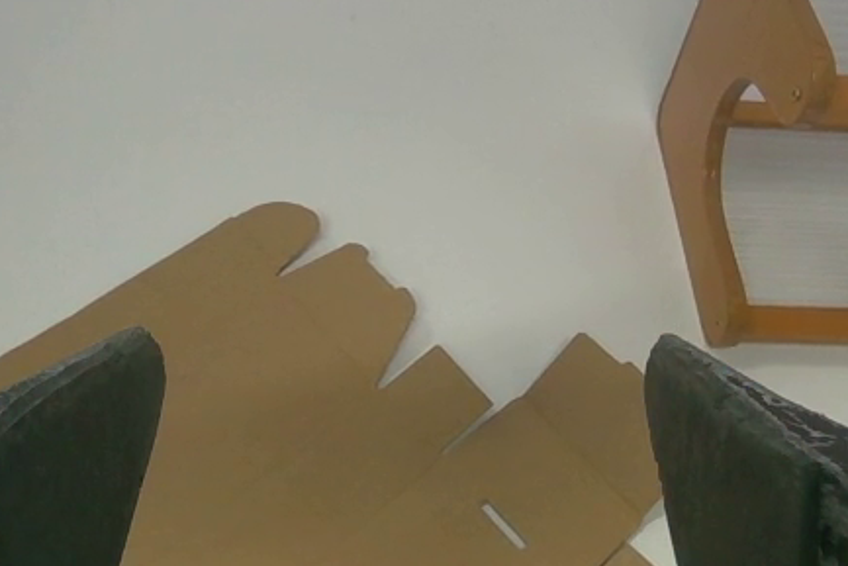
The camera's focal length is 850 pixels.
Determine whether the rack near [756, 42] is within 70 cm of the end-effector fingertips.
Yes.
